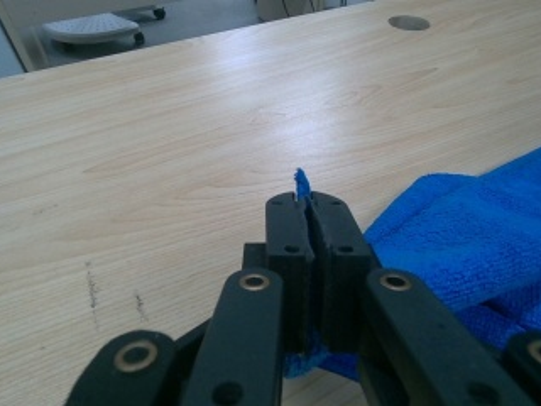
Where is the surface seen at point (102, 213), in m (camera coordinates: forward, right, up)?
(0.222, -0.103, -0.007)

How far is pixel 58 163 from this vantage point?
25.6cm

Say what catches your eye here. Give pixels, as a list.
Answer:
- cloth (501, 246)

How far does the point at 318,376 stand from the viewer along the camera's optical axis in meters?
0.157

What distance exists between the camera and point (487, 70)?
0.355m

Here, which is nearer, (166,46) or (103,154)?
(103,154)

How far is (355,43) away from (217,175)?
251 millimetres

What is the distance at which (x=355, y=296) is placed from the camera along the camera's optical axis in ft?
0.263

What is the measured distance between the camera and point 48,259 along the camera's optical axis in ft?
0.650

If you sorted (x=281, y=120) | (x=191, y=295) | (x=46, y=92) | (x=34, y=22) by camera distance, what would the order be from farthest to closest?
(x=34, y=22), (x=46, y=92), (x=281, y=120), (x=191, y=295)

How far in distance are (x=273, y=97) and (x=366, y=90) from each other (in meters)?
0.083

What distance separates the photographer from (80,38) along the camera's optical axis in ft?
5.356

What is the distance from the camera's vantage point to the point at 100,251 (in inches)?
7.97

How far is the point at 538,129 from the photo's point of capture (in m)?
0.284

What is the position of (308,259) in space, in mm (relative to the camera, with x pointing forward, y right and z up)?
(82, 8, -13)

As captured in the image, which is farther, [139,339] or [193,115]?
[193,115]

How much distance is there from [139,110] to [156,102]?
0.058ft

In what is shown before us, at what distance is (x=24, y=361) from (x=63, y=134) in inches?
7.04
